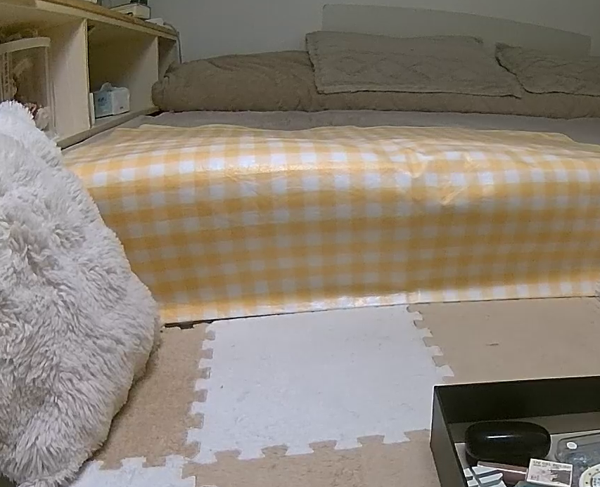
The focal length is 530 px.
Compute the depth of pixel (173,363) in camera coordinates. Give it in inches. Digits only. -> 25.5
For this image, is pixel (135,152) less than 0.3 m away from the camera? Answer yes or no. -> No
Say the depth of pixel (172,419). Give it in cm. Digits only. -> 53.6
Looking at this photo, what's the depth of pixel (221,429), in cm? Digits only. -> 51.8
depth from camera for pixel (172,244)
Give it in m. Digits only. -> 0.707
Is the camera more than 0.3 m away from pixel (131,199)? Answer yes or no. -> Yes
